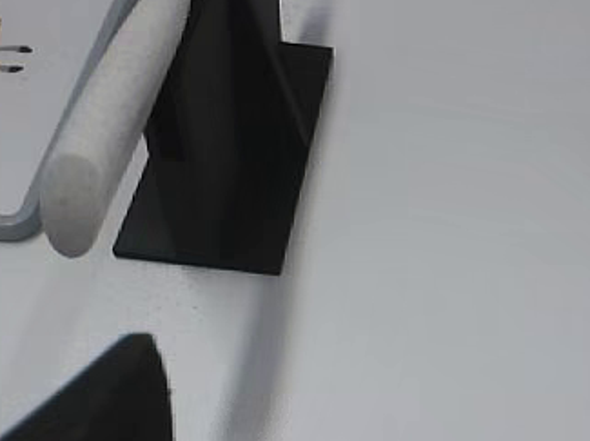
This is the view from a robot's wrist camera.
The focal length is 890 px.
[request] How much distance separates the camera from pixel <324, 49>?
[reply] The camera is 50.4 cm from pixel <324, 49>.
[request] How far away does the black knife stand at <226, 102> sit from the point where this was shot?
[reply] 40.3 cm, roughly.
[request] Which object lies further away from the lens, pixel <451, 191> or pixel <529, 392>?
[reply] Pixel <451, 191> sits farther back.
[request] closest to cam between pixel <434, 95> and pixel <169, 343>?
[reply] It's pixel <169, 343>.
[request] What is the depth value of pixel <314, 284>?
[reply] It's roughly 41.5 cm from the lens.
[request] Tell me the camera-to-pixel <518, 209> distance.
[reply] Pixel <518, 209> sits about 43.6 cm away.
